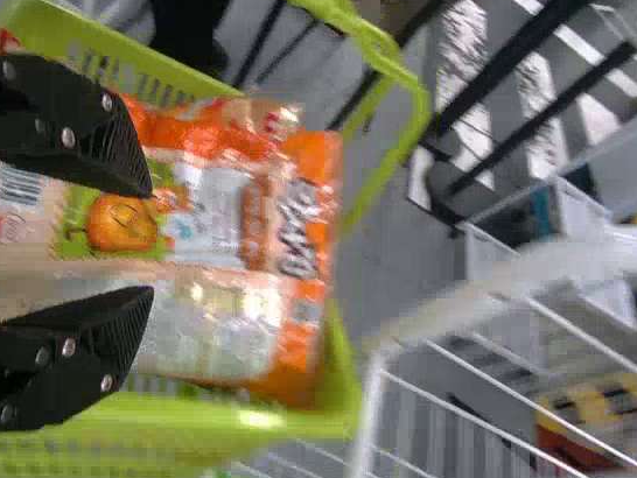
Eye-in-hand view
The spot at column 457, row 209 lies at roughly 2.06 meters from the camera.
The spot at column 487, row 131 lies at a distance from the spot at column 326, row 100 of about 1.11 meters.
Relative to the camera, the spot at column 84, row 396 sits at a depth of 0.13 meters.
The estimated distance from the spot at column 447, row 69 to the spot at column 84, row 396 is 3.03 meters.
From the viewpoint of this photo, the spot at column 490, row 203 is 2.22 meters away.
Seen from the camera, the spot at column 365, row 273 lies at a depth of 1.66 meters.
